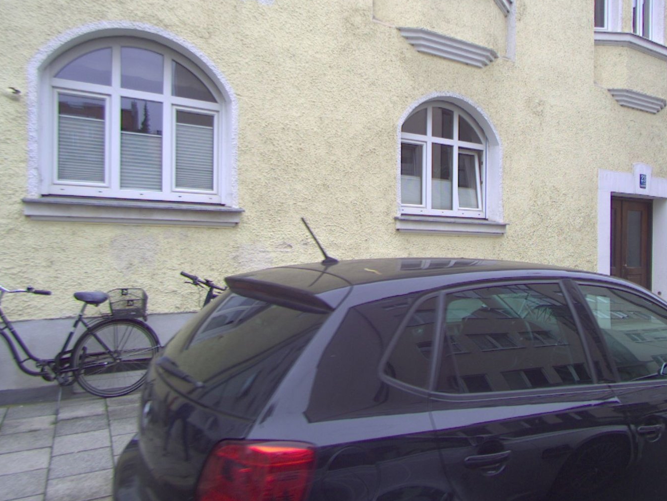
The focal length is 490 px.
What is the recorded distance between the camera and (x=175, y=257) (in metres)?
5.03

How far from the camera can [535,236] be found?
24.0 feet

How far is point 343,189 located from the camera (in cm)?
588

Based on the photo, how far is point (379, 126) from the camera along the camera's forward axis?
608 cm

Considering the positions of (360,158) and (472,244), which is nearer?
(360,158)

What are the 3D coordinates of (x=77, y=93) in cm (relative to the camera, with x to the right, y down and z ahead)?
(-240, -142, 482)

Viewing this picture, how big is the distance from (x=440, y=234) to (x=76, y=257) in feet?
13.8

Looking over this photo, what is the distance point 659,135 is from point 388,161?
20.2 ft

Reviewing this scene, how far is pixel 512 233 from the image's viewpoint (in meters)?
7.09

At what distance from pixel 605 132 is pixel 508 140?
2352 millimetres

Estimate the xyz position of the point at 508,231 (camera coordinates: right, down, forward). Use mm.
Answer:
(2577, -267, 7058)

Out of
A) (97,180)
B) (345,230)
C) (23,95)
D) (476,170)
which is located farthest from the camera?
(476,170)

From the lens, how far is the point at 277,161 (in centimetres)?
549

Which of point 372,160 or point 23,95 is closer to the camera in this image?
point 23,95

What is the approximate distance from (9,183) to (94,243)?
2.62 ft

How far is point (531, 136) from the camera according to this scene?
727cm

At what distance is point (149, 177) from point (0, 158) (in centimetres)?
121

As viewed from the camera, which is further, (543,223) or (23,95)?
(543,223)

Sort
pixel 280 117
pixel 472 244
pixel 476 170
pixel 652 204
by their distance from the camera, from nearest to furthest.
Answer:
pixel 280 117, pixel 472 244, pixel 476 170, pixel 652 204

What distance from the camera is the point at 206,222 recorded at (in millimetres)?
5165

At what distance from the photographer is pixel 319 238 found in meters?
5.74

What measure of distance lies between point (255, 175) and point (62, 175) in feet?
5.91

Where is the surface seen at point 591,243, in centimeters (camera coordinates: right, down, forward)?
(431, -11, 791)
